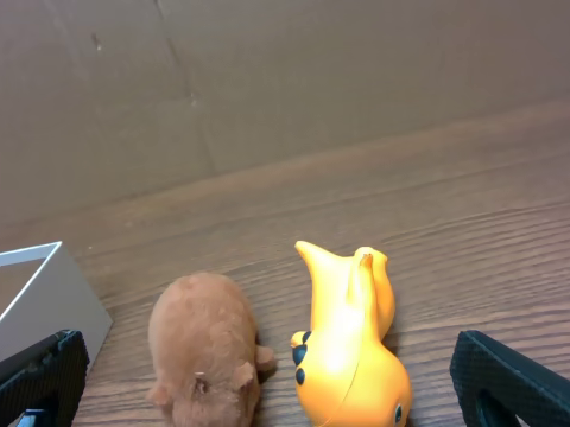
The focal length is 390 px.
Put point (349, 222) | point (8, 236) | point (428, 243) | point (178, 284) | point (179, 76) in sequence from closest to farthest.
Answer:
point (178, 284)
point (428, 243)
point (349, 222)
point (179, 76)
point (8, 236)

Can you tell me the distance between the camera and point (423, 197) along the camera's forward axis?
0.45 metres

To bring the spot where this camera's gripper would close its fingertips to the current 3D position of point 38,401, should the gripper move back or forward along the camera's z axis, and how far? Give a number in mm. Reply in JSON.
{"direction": "back", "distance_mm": 19}

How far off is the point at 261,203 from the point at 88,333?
262 mm

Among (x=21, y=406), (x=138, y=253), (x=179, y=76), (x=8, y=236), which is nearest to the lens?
(x=21, y=406)

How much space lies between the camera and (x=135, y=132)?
0.58 metres

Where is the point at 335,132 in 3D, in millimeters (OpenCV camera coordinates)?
(78, -127, 605)

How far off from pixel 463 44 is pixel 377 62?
0.12 metres

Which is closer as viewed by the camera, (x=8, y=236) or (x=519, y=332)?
(x=519, y=332)

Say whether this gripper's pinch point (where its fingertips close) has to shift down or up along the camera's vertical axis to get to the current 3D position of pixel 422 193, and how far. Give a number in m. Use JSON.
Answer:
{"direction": "up", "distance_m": 0.057}

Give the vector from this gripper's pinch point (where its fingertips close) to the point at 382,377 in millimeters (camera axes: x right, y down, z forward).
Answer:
(59, 56, 119)

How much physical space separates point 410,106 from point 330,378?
1.588 feet

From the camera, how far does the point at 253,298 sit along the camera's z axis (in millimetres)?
366

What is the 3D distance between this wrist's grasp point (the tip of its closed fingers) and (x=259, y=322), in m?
0.25

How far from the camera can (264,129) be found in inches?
23.38

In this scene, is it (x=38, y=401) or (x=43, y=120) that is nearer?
(x=38, y=401)

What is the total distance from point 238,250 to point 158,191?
25.7cm

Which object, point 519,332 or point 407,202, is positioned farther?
point 407,202

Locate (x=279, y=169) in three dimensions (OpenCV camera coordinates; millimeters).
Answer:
(-9, -69, 596)

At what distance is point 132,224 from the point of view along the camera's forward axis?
54.7 cm

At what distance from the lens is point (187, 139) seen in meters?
0.59

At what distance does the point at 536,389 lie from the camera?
0.07 meters

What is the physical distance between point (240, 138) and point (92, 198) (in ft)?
0.90

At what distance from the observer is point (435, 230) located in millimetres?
393

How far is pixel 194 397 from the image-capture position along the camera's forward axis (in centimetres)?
22.5

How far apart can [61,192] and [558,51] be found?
2.592 ft

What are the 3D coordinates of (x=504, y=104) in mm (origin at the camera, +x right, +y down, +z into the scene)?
(332, -165, 599)
